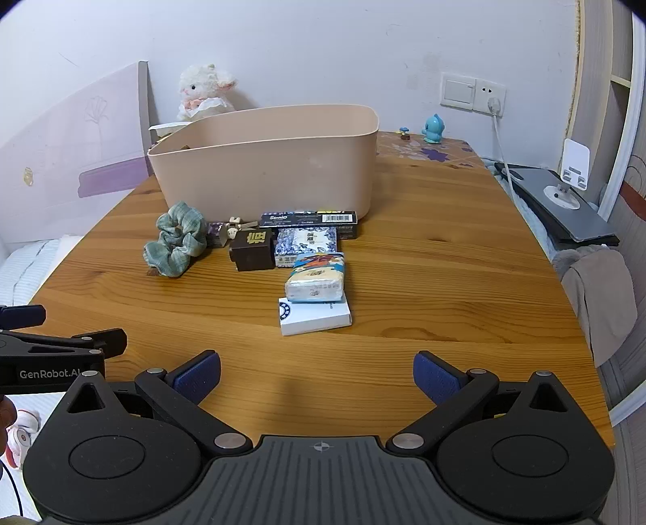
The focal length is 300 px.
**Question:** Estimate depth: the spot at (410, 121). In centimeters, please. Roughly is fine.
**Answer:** 66 centimeters

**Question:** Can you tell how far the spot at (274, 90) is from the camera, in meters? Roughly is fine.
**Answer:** 0.65 meters

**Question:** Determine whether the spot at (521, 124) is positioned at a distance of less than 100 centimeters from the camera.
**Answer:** yep

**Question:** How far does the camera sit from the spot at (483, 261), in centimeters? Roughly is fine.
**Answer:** 31 centimeters

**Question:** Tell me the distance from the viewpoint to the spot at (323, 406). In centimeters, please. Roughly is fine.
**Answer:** 21 centimeters

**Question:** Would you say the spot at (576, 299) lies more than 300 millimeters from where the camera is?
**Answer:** yep

